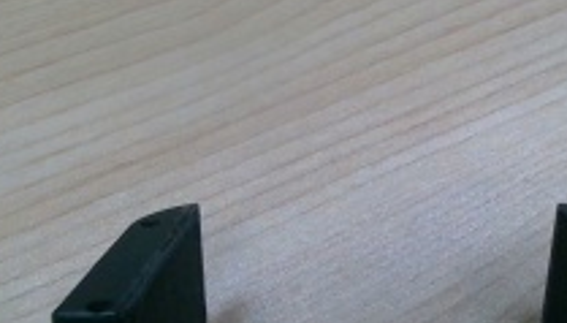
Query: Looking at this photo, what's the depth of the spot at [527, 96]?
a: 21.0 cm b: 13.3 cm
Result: b
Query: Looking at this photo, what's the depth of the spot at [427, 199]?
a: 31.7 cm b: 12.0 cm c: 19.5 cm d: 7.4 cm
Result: b
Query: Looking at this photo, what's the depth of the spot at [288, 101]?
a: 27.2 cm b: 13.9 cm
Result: b
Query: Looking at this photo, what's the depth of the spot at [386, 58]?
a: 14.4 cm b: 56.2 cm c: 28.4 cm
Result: a
